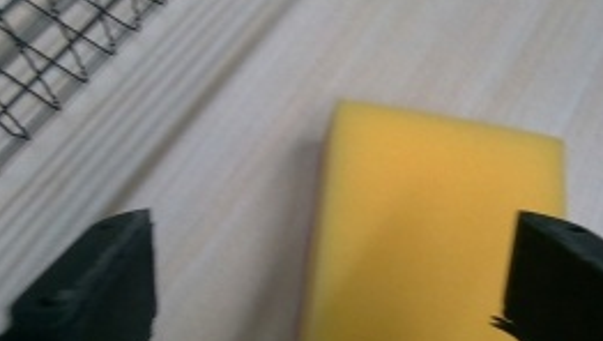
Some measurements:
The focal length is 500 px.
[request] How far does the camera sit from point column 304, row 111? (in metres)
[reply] Maybe 0.177 m.
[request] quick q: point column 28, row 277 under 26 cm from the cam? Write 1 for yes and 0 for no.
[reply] 1
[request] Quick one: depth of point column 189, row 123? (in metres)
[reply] 0.169 m from the camera.
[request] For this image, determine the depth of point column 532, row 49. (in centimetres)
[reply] Roughly 20.2 cm.
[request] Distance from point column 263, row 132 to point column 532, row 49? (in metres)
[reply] approx 0.114 m
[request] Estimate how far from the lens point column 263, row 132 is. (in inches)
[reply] Point column 263, row 132 sits about 6.8 in away.
